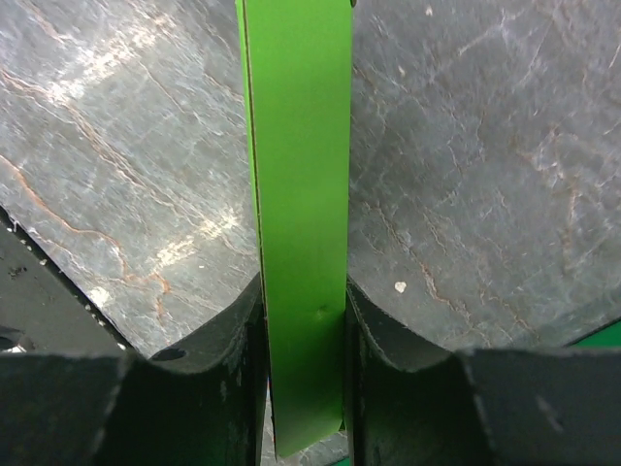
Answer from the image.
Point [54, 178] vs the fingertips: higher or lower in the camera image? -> higher
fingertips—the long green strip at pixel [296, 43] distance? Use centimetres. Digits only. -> 9.2
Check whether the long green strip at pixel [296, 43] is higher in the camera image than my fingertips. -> yes
